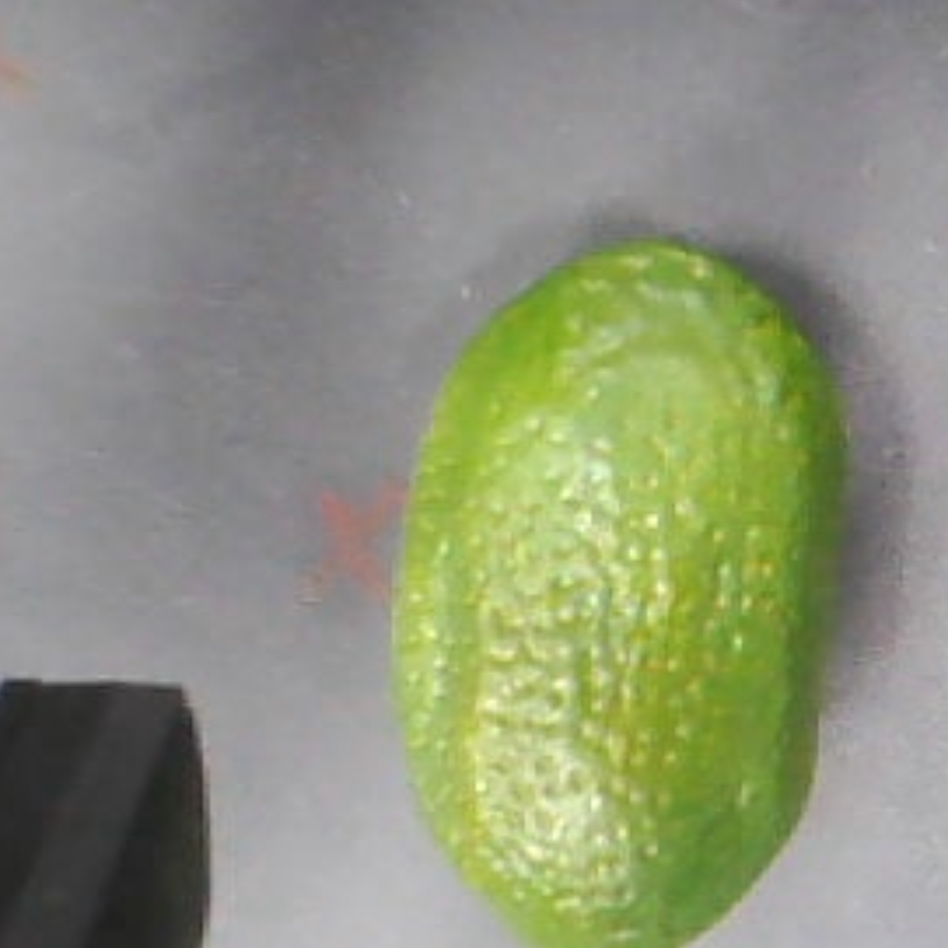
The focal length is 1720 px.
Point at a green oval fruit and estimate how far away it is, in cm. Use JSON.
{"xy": [627, 477], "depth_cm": 18.0}
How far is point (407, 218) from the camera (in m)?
0.229
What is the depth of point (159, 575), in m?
0.231
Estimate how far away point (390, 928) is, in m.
0.229
